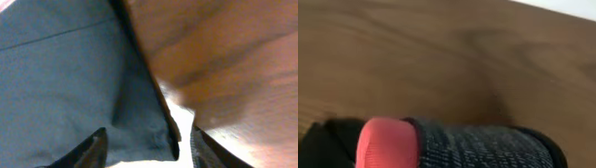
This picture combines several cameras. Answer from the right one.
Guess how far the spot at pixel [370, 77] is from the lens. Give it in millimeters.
It's about 534 mm away.
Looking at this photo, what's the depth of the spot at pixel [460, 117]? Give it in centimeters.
51.3 cm, roughly.
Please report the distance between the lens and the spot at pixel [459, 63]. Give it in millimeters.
557 mm, roughly.
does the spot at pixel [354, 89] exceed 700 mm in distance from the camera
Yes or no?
no
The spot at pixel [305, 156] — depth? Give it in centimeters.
Somewhere near 40.7 cm.
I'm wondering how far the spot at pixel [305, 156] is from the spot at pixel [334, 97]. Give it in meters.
Around 0.123 m, point to point.
